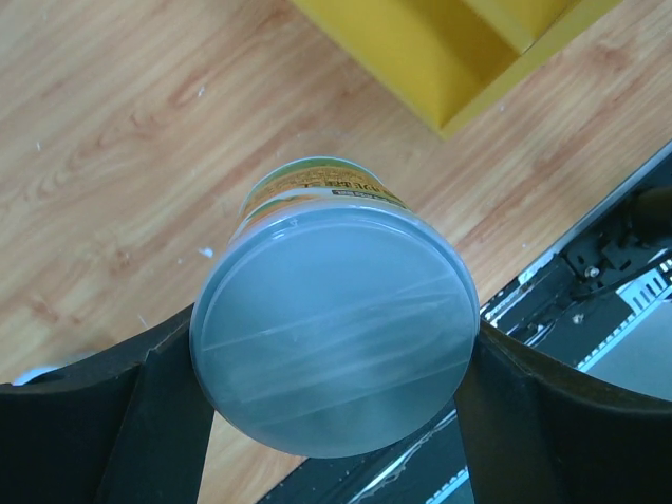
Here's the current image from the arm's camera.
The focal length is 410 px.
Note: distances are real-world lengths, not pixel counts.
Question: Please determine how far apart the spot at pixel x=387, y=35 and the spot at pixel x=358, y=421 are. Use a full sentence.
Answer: The distance of the spot at pixel x=387, y=35 from the spot at pixel x=358, y=421 is about 15.7 in.

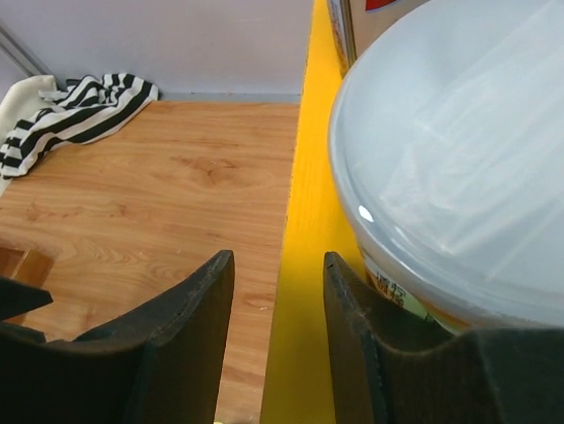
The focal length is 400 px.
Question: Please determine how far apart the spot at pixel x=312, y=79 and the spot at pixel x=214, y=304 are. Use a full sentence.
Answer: The distance of the spot at pixel x=312, y=79 from the spot at pixel x=214, y=304 is about 5.3 in.

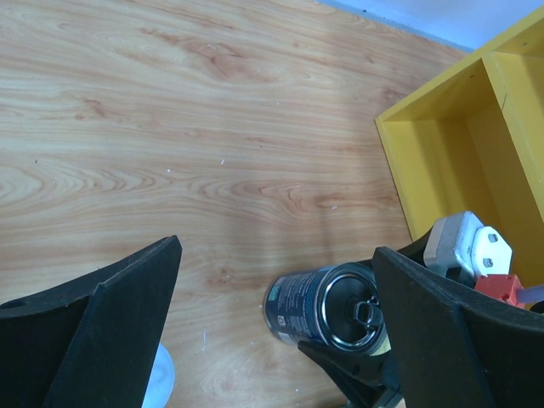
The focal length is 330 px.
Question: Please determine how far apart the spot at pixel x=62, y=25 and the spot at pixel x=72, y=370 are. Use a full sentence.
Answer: The distance of the spot at pixel x=62, y=25 from the spot at pixel x=72, y=370 is about 16.1 in.

